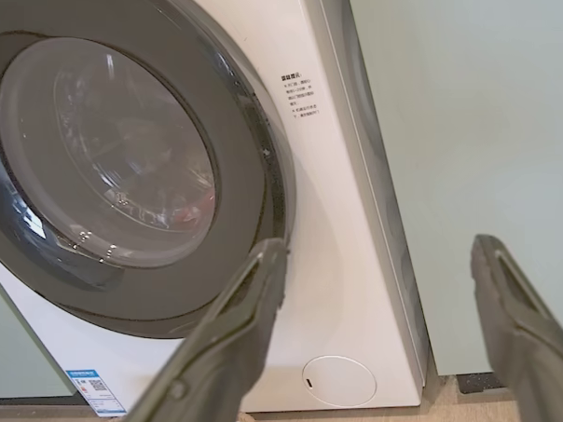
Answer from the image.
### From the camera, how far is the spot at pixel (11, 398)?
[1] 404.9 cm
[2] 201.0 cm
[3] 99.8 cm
[3]

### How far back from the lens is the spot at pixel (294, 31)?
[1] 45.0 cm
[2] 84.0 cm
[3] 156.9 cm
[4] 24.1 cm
[1]

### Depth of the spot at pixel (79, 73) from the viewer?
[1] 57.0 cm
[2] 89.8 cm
[1]

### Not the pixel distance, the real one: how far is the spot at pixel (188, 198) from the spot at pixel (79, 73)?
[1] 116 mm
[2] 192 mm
[2]

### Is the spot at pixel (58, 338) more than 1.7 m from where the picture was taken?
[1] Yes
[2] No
[2]

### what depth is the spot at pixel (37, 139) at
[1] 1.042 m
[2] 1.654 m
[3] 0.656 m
[3]

